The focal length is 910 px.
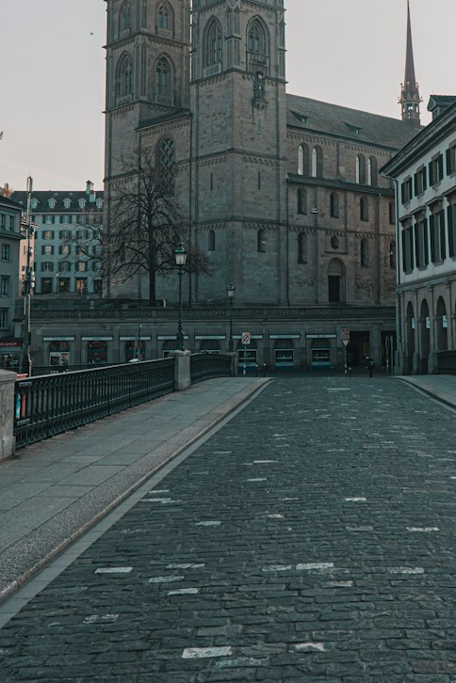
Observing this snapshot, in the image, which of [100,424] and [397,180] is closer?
[100,424]

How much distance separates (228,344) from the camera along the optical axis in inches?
2543

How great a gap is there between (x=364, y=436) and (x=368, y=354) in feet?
176

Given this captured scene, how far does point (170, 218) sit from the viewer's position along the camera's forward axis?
72.2 metres

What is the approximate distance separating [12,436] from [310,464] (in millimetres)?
4418

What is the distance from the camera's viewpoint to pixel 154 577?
24.1 feet

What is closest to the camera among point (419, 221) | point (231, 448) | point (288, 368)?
point (231, 448)

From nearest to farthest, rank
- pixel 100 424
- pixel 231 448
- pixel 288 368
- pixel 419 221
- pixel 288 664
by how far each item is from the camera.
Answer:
pixel 288 664 < pixel 231 448 < pixel 100 424 < pixel 419 221 < pixel 288 368

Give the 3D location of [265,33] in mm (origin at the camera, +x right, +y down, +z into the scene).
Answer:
(3125, -26759, 76380)

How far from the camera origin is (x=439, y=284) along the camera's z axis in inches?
1711

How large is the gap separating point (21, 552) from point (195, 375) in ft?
89.4

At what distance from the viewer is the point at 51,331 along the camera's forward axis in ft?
218

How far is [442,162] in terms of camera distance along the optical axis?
41.4 meters

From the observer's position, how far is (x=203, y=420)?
19725 millimetres

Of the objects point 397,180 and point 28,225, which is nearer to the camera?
point 397,180

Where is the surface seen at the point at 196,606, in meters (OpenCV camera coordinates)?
(-0.20, 1.77, 6.54)

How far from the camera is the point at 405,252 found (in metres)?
51.8

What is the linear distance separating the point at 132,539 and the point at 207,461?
16.8ft

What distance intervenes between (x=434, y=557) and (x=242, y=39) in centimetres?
7211

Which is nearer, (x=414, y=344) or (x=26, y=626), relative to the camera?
(x=26, y=626)

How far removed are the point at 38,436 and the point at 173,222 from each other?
58173mm

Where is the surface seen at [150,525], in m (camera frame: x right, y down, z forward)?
(-0.73, 1.75, 9.30)

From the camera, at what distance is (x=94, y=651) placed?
18.9 feet
